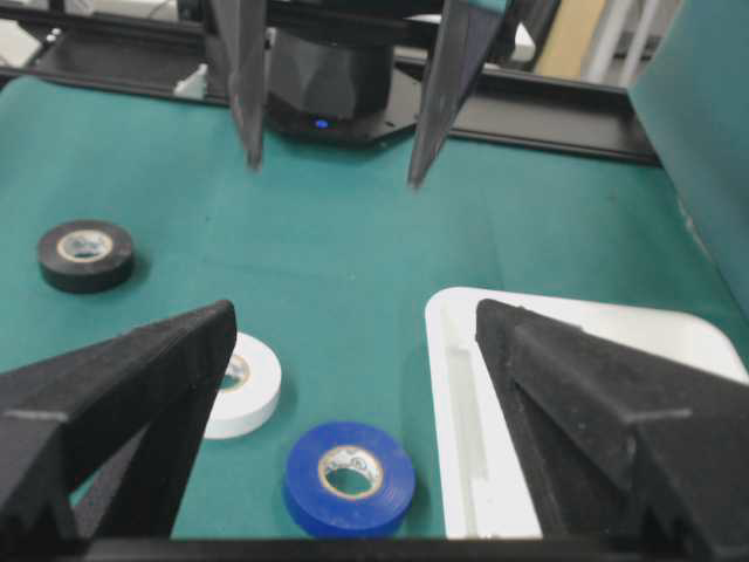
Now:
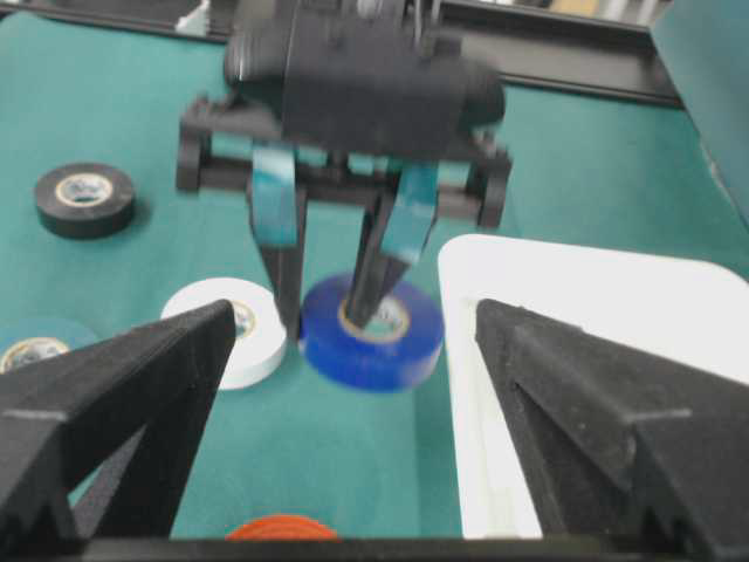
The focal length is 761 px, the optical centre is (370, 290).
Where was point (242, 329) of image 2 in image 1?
[236, 380]
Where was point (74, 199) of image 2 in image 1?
[75, 255]
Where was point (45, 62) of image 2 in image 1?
[48, 124]
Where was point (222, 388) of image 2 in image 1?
[217, 437]
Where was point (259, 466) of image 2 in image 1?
[252, 513]
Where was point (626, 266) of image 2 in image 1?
[607, 317]
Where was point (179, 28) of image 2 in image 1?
[178, 92]
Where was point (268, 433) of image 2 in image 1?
[261, 481]
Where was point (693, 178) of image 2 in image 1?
[671, 233]
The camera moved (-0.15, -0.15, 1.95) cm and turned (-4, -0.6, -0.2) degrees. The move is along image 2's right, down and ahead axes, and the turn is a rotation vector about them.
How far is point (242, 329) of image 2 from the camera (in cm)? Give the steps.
Match in image 1: (236, 380)
Lens distortion: small
With the camera's turn undone = (236, 380) rotated by (4, 0.6, 0.2) degrees = (245, 326)
Parallax in x = 245 − 242 = 3 px, too small to triangulate
Depth ≈ 46.6 cm
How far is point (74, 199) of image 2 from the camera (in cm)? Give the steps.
Match in image 1: (75, 255)
Lens distortion: small
With the camera's turn undone = (75, 255) rotated by (4, 0.6, 0.2) degrees = (83, 201)
Parallax in x = 83 − 74 = 9 px, too small to triangulate
Depth ≈ 51.5 cm
